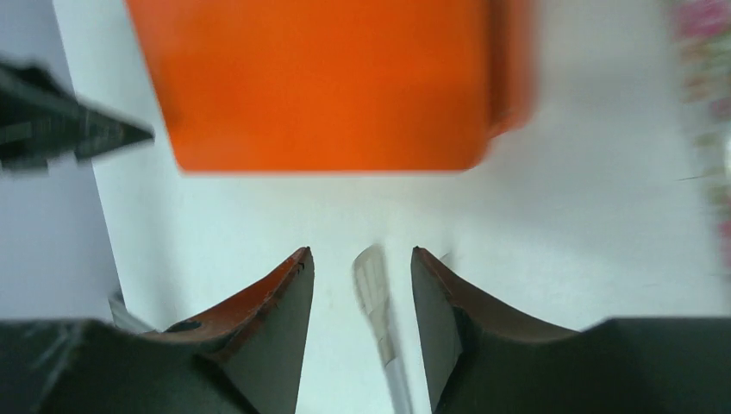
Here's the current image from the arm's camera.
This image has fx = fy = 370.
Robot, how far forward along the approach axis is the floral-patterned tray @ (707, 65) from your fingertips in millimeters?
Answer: 88
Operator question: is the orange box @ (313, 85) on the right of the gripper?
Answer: No.
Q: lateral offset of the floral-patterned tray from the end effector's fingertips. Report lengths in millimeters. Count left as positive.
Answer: -167
